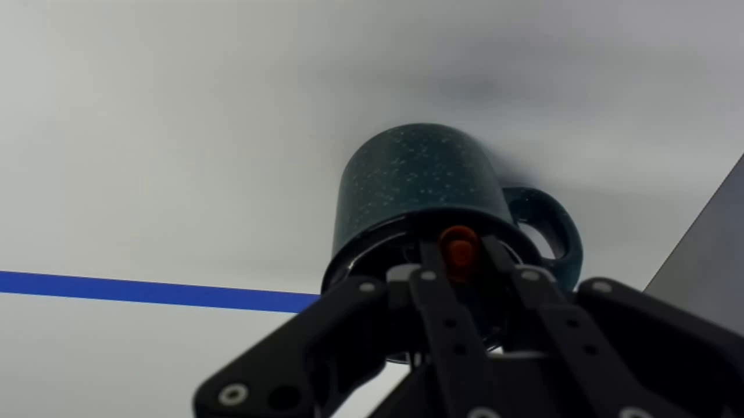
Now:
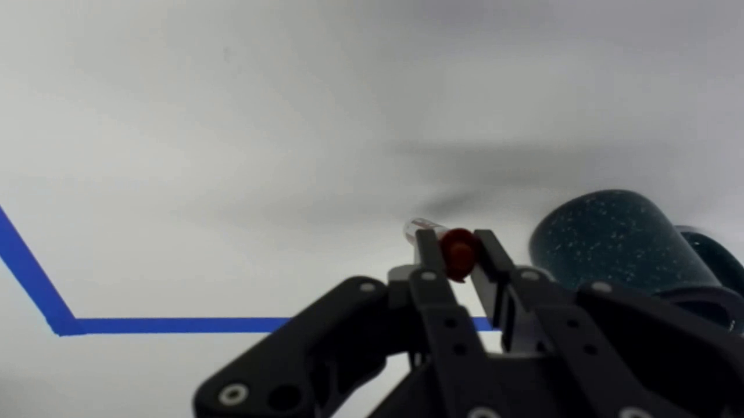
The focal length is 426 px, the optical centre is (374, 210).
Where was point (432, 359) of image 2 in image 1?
on the gripper
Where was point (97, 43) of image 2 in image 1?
out of view
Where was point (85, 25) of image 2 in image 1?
out of view
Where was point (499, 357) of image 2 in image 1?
on the gripper
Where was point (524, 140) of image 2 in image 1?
[300, 36]
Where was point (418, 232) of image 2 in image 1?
moved
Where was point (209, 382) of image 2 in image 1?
on the gripper
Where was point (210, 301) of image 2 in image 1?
out of view
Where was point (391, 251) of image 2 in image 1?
[178, 190]
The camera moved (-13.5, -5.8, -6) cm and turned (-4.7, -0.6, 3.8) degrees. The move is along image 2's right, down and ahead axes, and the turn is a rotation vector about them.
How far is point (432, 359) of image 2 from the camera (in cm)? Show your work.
Same point in image 1: it moves with the camera, so can't triangulate
Depth ≈ 8.7 cm
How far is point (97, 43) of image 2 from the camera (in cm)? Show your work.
Same point in image 1: out of view, so can't triangulate
Depth ≈ 21.4 cm
